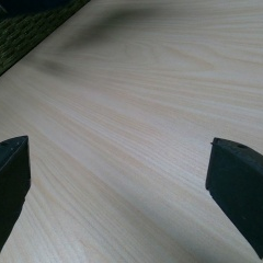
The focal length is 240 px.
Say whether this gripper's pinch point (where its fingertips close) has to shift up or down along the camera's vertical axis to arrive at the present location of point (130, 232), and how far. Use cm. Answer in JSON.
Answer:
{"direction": "down", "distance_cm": 5.3}

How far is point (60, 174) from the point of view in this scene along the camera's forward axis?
19.6 cm

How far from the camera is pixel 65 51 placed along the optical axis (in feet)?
1.153

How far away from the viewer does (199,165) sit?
6.27 inches

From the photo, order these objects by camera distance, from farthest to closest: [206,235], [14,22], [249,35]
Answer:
[14,22] > [249,35] > [206,235]

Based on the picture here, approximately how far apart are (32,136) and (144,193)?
14.8 cm

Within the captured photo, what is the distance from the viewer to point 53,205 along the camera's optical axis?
17.8 cm

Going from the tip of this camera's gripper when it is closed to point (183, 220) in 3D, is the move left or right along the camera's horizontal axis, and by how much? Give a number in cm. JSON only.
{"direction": "right", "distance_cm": 3.8}

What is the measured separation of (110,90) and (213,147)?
0.164m

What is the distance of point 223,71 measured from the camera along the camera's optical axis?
204 millimetres

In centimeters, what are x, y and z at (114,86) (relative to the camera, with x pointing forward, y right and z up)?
(24.8, -1.8, 4.7)

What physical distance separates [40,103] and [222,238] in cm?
23.9

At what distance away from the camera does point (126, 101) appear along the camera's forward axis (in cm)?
22.4

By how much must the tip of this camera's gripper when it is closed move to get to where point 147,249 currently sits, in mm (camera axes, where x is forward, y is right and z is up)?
(25, 17, -58)

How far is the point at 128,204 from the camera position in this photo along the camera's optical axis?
0.159 meters

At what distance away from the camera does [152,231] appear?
0.143 m

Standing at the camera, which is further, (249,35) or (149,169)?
(249,35)

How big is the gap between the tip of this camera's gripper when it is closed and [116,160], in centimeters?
7.4

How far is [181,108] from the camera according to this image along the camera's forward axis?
0.195 metres

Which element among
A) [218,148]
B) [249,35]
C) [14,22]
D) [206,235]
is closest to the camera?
[218,148]

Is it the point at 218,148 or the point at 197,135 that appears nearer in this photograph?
the point at 218,148

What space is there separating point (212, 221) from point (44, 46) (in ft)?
1.260

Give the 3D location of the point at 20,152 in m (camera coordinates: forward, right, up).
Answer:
(0.084, -0.042, -0.008)

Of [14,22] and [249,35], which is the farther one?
[14,22]

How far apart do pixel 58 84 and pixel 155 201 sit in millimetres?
204

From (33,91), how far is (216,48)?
0.739 feet

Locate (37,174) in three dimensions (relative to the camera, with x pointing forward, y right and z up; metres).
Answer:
(0.205, -0.085, -0.039)
